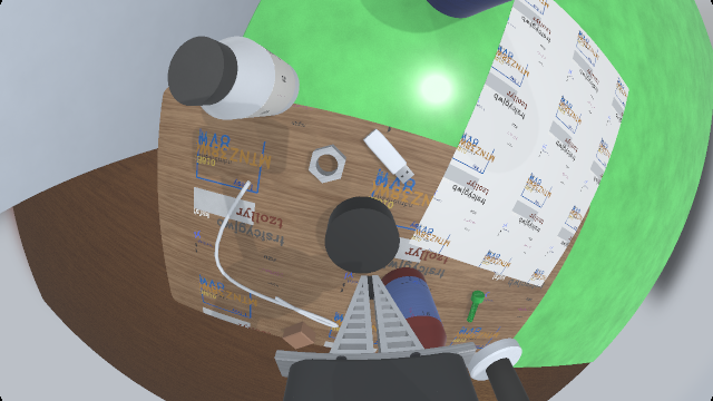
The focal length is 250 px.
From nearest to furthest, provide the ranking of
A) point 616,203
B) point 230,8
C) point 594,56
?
point 594,56 < point 616,203 < point 230,8

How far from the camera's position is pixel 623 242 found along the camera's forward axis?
246 mm

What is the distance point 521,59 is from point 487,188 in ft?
0.417

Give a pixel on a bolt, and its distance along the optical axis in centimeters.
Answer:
[476, 299], 24.1 centimeters

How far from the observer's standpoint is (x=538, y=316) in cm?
28.2

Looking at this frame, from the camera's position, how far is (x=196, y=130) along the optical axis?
190mm

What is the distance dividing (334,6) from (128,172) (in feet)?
5.235

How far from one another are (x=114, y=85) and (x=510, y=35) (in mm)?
618

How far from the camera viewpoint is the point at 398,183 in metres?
0.210

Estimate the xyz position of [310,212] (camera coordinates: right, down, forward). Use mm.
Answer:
(-40, 10, 218)

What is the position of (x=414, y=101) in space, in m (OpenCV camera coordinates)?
(0.046, -0.078, 0.187)

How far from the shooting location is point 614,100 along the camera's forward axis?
0.174m

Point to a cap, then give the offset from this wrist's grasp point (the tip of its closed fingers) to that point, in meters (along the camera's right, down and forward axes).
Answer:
(361,235), offset (-0.006, -0.029, 0.018)

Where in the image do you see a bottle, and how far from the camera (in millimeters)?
[416, 305], 187 millimeters

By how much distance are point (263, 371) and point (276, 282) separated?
201.3 centimetres

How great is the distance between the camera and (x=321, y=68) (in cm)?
17.7

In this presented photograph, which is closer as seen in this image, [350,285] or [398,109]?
[398,109]

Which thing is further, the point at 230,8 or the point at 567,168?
the point at 230,8

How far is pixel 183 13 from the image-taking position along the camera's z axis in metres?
0.365

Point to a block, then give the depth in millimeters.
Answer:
(299, 335), 249 millimeters

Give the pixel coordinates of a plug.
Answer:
[388,155]

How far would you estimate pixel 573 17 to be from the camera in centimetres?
14.6

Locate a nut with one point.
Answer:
[326,174]
